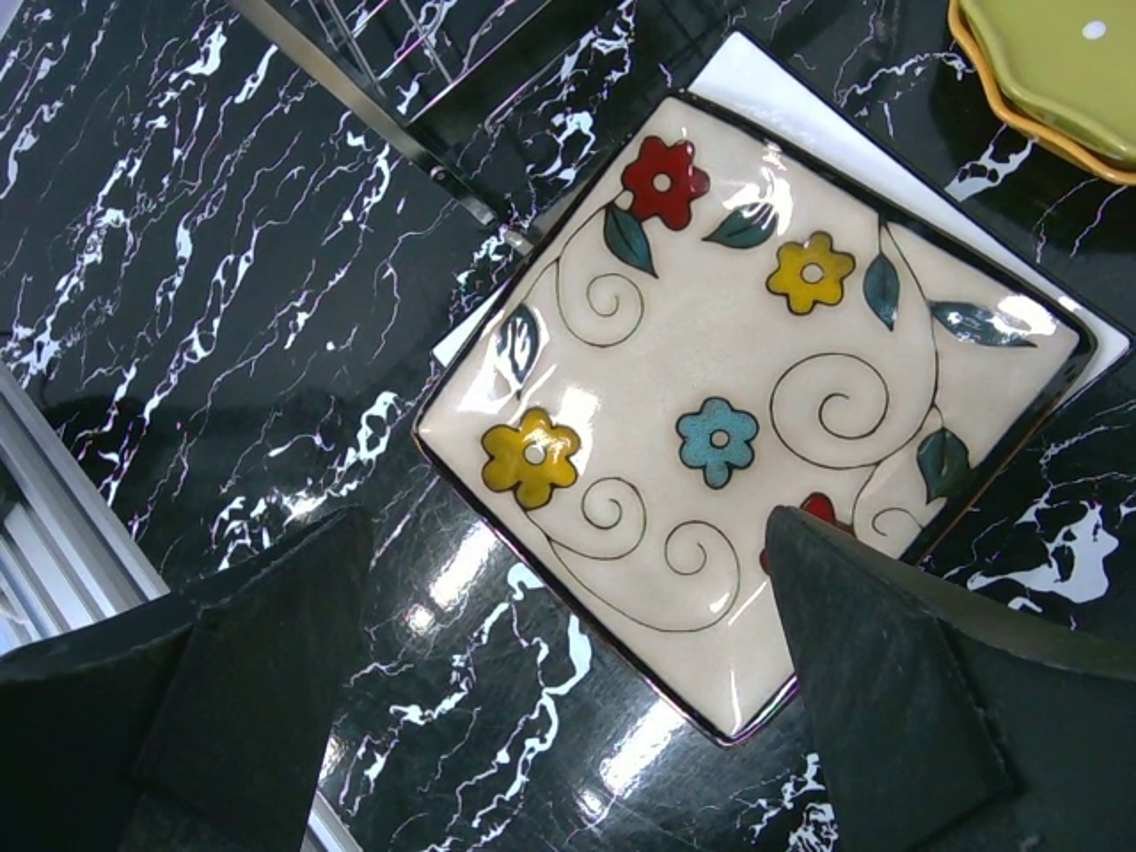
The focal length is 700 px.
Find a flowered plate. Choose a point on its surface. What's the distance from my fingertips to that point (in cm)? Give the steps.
Where the fingertips would meet: at (566, 524), depth ≈ 14.9 cm
Flowered plate: at (735, 338), depth ≈ 30.1 cm
Ahead = object depth - fingertip depth = 30.1 - 14.9 = 15.2 cm
Right of the fingertips ≈ 7.1 cm
Down from the fingertips ≈ -6.1 cm
Distance = √(ahead² + right² + down²) = √(15.2² + 7.1² + (-6.1)²) = 17.9 cm
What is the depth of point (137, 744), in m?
0.070
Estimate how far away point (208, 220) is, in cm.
47.6
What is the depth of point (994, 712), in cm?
6.9
